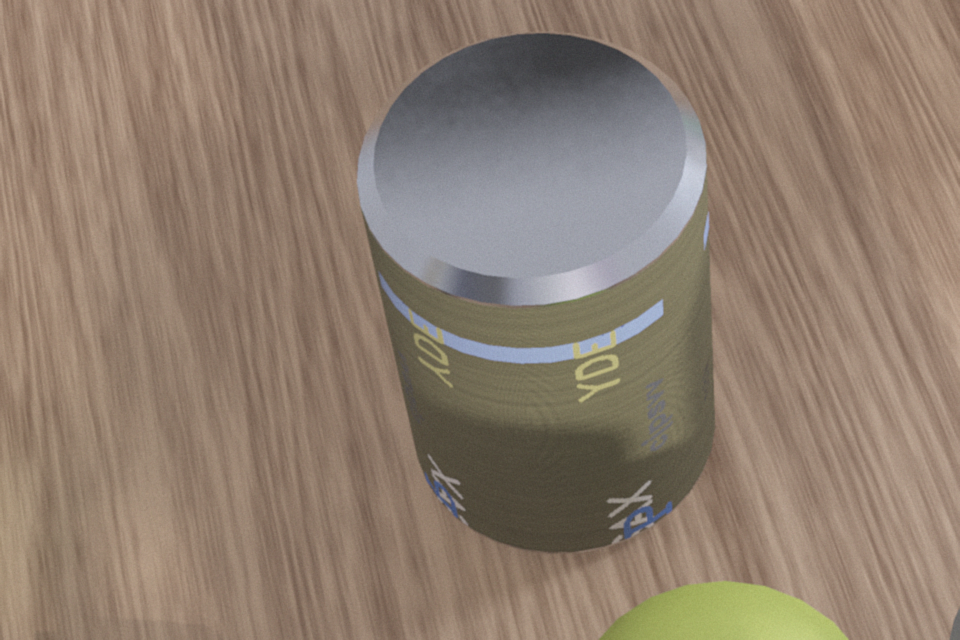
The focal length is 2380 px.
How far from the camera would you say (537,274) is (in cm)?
48.0

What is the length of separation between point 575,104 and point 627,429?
74 millimetres

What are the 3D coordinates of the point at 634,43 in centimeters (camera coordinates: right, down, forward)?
(4.3, -7.7, 65.9)

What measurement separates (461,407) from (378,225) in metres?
0.050

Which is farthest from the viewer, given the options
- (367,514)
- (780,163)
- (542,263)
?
(780,163)

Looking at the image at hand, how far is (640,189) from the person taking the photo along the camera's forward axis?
0.490m

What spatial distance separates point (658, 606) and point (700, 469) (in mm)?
79

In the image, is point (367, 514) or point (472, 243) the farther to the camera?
point (367, 514)

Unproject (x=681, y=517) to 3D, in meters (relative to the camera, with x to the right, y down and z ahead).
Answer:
(0.048, 0.047, 0.571)

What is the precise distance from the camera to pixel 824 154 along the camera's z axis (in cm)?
63.0

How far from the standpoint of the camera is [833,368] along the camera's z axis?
59.1cm

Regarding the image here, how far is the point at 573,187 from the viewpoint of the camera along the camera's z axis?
1.614 ft

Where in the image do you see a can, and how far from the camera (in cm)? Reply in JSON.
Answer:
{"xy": [546, 285], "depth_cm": 48.0}

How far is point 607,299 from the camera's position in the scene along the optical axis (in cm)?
48.4

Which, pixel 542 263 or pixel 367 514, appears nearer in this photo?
pixel 542 263

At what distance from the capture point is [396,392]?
1.968 feet

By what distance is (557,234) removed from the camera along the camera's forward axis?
1.592 ft

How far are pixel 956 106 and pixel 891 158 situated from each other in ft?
0.082
